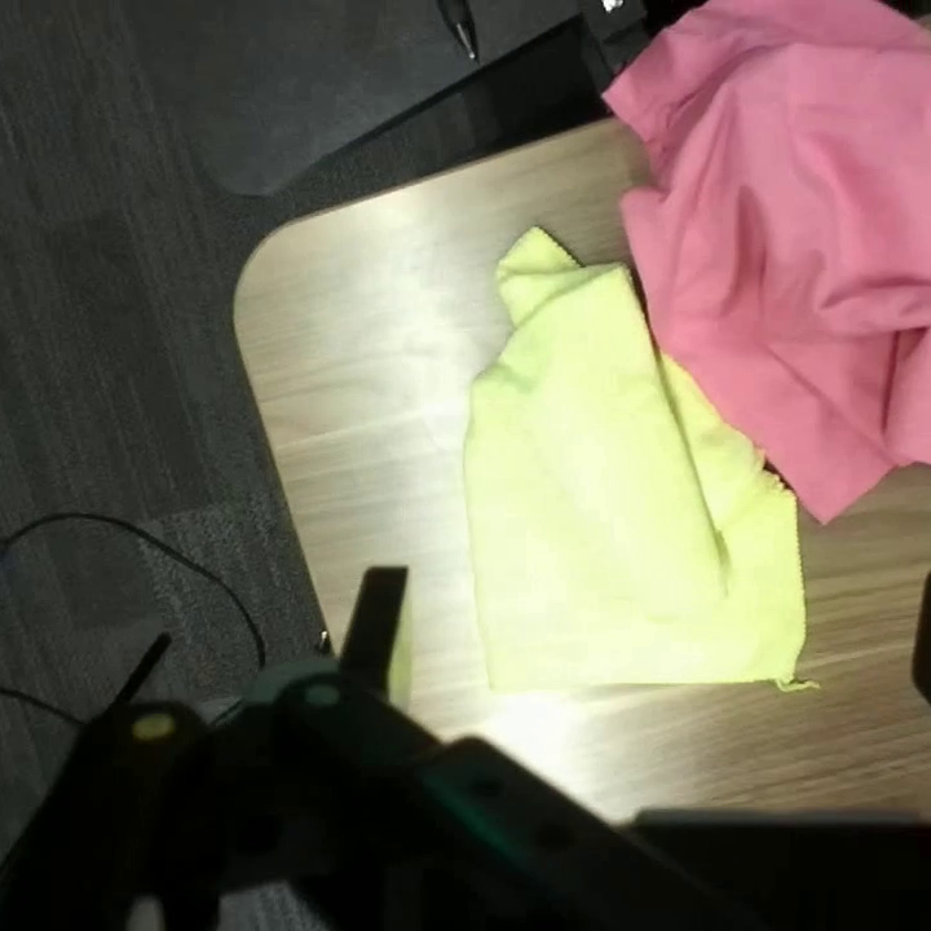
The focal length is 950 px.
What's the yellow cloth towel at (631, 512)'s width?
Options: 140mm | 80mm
140mm
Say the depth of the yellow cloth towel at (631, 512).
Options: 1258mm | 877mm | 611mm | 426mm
426mm
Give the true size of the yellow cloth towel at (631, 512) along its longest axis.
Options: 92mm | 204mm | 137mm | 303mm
204mm
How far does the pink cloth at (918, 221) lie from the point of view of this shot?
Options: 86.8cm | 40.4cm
40.4cm
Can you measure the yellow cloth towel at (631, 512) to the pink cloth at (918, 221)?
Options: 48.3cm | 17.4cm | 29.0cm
17.4cm
